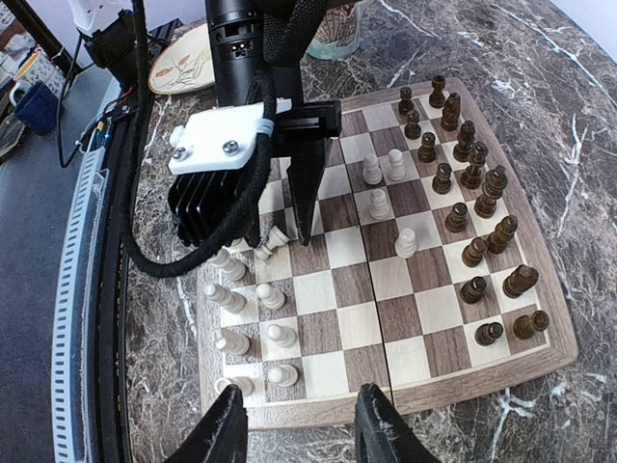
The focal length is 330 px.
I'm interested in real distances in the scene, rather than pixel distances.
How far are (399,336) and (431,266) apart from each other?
0.183 feet

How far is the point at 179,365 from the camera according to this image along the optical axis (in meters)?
0.27

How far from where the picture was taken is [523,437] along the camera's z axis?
177mm

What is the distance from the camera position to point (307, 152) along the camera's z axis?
7.38 inches

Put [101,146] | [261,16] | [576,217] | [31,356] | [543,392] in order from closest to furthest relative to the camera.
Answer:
[261,16] → [543,392] → [576,217] → [31,356] → [101,146]

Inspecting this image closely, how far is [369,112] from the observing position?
0.988 feet

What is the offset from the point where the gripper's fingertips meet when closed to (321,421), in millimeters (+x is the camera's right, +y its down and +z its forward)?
(15, 77, 108)

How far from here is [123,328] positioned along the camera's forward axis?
0.976ft

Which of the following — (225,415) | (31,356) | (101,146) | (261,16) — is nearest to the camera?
(225,415)

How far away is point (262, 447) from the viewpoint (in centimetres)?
22.3

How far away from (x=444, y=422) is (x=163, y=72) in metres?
0.57

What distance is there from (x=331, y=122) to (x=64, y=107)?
680mm

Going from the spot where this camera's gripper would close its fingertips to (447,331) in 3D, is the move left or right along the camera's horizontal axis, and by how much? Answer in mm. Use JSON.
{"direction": "right", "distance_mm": 102}

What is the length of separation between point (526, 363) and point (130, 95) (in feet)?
2.00

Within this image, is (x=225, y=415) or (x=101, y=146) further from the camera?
(x=101, y=146)

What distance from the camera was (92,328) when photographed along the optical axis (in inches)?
11.99

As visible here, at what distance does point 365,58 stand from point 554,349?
378mm

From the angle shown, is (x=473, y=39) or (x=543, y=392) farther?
(x=473, y=39)

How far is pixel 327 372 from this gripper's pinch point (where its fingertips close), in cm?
13.1

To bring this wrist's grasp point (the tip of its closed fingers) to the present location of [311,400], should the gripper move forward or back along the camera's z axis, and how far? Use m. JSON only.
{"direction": "forward", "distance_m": 0.116}

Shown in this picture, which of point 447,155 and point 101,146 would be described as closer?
point 447,155

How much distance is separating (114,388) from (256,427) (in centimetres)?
17.0

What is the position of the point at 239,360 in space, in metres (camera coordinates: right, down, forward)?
(-0.045, 0.096, 0.234)

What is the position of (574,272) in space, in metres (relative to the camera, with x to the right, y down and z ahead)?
(0.237, 0.035, 0.216)

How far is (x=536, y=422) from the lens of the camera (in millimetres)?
178

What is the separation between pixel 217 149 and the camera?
0.14 metres

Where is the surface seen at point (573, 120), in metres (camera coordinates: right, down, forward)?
(0.312, -0.128, 0.271)
